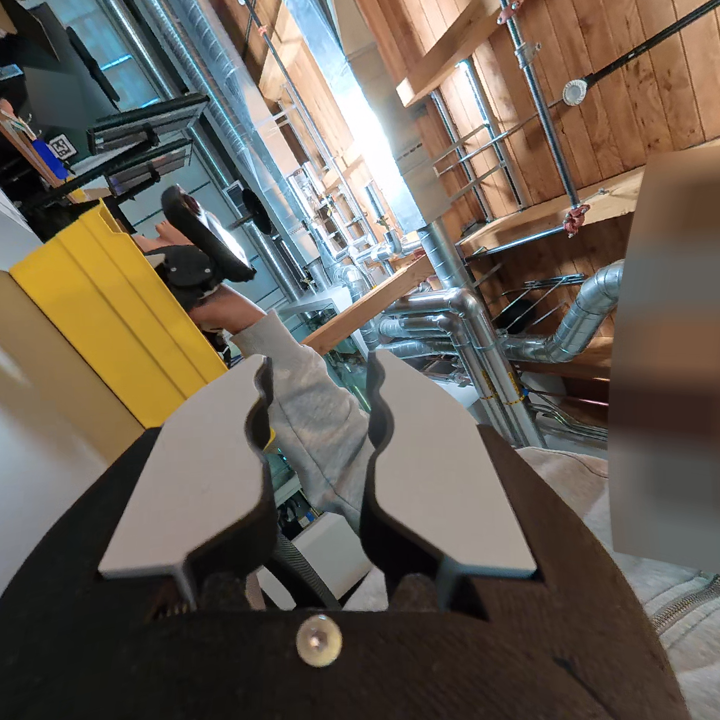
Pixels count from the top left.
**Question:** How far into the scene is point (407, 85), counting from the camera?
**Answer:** 287 centimeters

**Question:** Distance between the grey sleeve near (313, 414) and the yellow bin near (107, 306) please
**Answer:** 26 centimeters

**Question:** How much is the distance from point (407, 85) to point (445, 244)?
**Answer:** 112 centimeters

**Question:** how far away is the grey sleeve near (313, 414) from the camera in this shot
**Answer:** 49 centimeters

